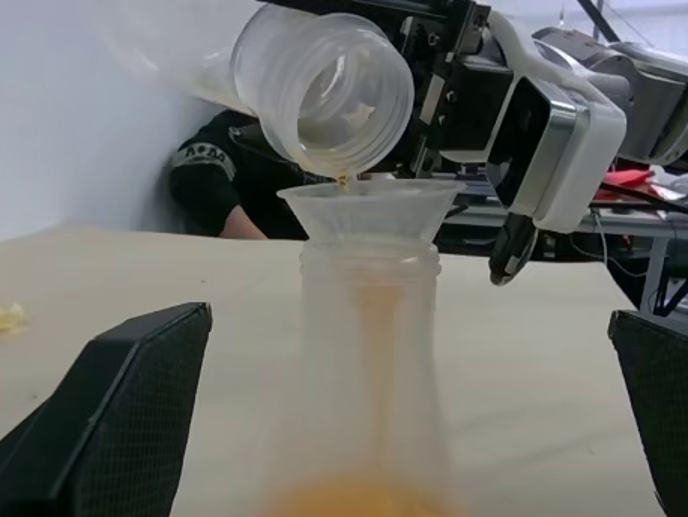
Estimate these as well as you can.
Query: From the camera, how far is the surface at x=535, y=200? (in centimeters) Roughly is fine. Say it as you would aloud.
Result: nineteen centimetres
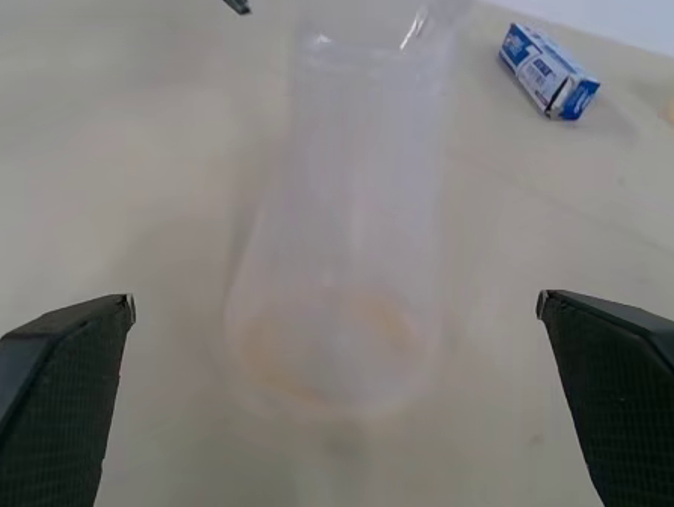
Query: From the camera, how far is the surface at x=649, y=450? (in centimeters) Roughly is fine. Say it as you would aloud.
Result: seven centimetres
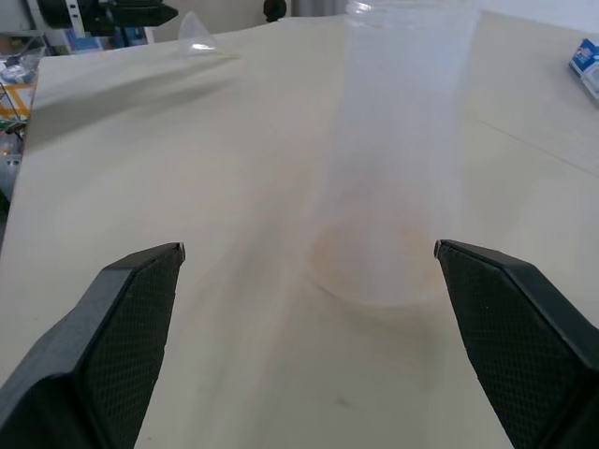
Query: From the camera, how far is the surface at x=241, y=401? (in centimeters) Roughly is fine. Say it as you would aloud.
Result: sixteen centimetres
